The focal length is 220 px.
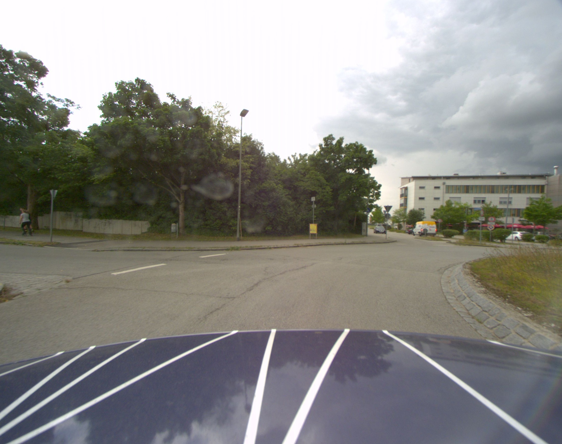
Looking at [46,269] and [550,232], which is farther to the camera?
[550,232]

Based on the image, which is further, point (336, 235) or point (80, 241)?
point (336, 235)

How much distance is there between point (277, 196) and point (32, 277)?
1446 cm

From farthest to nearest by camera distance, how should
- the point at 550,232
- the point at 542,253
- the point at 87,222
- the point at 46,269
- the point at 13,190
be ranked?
the point at 550,232 → the point at 13,190 → the point at 87,222 → the point at 542,253 → the point at 46,269

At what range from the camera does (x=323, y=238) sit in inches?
767

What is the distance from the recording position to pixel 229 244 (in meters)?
13.1

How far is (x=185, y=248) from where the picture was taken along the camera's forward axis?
36.7ft

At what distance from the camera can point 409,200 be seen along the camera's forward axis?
61.0 meters

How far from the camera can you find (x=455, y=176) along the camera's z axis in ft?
187

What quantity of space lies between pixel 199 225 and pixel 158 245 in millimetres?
4443

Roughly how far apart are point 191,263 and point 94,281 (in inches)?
114

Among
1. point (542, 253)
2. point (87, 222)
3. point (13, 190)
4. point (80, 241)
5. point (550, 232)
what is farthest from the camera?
point (550, 232)

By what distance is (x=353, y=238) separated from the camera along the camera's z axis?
70.6ft

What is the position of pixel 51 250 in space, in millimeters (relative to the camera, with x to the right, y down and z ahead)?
(-10940, 1347, 9955)

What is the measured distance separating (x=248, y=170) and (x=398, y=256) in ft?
41.7

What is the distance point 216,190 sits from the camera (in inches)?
703

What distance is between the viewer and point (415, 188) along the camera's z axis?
190ft

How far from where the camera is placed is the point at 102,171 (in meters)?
14.5

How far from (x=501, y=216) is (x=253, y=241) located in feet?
188

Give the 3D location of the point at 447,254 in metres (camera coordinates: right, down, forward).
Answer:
(9.01, 1.77, 12.10)

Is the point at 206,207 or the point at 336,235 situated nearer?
the point at 206,207

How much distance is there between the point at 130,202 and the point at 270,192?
10667 mm

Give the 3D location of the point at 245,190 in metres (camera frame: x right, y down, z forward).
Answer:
(-2.87, -2.46, 17.07)
